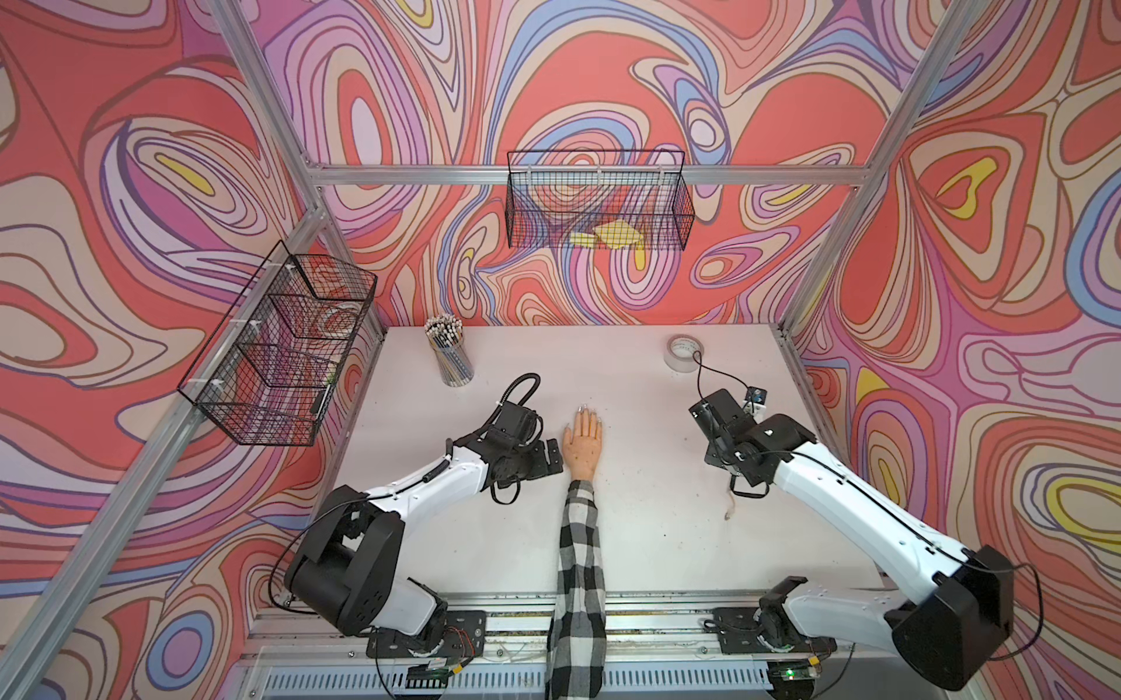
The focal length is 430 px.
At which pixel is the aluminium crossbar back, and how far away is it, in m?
(317, 174), 0.895 m
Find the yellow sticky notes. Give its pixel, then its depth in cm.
(619, 234), 93.1 cm
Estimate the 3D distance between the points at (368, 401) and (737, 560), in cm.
91.5
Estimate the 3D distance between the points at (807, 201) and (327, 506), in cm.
110.9
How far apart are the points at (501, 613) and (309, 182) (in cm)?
94.6
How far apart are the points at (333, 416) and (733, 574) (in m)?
0.96
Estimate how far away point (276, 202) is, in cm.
83.3
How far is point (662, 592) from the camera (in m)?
0.82
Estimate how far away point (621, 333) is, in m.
1.26
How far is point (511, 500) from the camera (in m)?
0.75
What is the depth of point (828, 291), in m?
1.09
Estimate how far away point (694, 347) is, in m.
1.15
